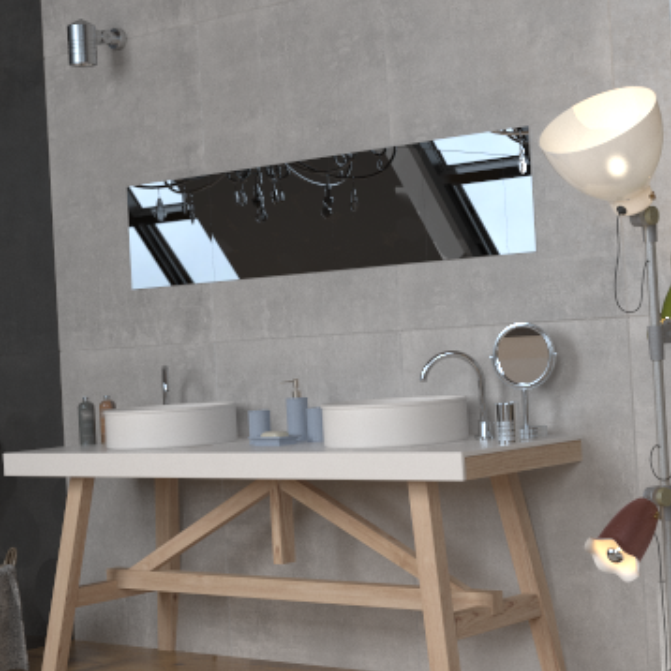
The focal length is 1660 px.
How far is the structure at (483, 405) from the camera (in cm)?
499.7
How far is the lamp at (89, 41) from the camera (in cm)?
603.7
